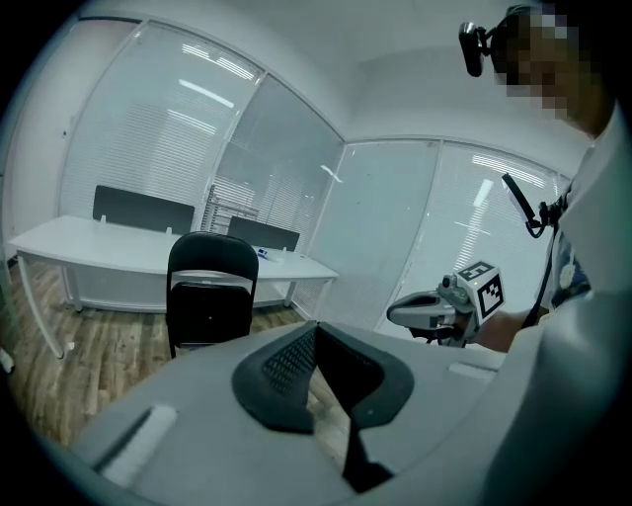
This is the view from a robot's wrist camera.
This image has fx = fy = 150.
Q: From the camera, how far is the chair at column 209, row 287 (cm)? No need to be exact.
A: 62
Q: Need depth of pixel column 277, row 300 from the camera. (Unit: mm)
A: 1921
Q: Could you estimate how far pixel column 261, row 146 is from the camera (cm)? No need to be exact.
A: 113
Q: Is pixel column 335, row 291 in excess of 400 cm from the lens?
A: No
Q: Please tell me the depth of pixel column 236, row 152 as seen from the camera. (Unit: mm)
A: 1018
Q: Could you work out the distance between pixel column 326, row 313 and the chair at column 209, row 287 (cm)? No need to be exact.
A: 133
